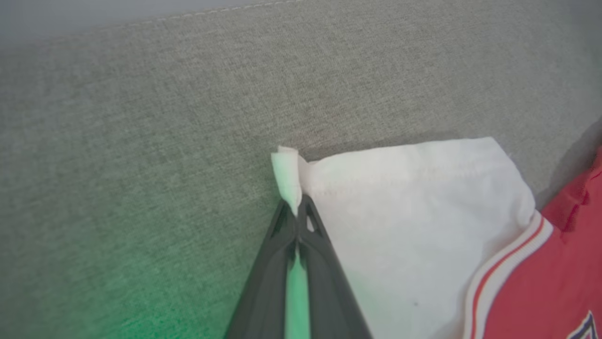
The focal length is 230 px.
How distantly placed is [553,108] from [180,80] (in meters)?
0.258

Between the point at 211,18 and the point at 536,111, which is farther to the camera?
the point at 536,111

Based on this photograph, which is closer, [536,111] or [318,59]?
[318,59]

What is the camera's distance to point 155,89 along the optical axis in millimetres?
82

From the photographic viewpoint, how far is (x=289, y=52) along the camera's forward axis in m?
0.098

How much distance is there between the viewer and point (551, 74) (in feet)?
0.578

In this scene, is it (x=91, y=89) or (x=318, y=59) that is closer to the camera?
(x=91, y=89)

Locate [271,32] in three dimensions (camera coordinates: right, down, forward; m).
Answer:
(-0.014, -0.064, 0.100)

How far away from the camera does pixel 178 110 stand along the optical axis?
8.2 centimetres

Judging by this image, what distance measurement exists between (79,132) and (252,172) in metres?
0.058

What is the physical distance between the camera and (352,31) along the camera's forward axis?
0.110m

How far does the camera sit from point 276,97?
0.092 meters

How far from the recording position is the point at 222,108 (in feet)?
0.281

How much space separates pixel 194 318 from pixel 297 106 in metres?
0.087

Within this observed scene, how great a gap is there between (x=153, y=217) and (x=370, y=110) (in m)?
0.098

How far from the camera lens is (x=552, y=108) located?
0.552 ft

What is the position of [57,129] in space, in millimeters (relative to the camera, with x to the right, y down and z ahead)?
(-78, -15, 69)
